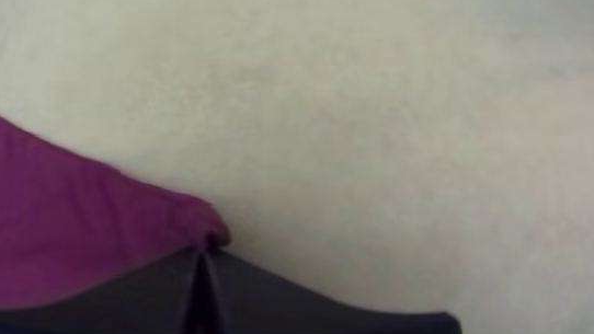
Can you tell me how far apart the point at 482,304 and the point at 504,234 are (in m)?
0.03

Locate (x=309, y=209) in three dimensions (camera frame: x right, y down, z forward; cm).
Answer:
(0.5, 1.6, 14.4)

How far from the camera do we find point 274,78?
0.17 m

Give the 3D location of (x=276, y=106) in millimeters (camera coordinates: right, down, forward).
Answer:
(-8, -26, 160)

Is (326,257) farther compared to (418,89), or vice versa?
(418,89)

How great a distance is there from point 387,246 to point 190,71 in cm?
11.7

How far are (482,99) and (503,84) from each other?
0.64 inches

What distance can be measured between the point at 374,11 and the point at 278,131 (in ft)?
0.26

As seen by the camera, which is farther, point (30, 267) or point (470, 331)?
point (30, 267)

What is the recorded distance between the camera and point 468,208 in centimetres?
14.0

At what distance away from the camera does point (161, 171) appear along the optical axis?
153 mm

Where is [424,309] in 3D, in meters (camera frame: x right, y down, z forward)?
(0.050, 0.051, 0.128)

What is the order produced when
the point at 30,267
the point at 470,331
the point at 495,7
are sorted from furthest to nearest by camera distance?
the point at 495,7 → the point at 30,267 → the point at 470,331

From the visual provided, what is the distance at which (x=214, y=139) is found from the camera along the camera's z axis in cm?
15.7

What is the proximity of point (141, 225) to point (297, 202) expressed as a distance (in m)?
0.06

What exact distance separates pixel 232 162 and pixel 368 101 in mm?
63

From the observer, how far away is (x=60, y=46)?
0.612 ft

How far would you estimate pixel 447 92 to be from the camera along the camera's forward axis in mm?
157

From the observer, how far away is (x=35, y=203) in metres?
0.15

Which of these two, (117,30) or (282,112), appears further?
(117,30)

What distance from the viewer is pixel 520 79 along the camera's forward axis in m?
0.16

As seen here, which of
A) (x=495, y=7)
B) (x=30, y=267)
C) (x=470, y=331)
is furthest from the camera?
(x=495, y=7)

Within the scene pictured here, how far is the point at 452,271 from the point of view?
0.435 feet
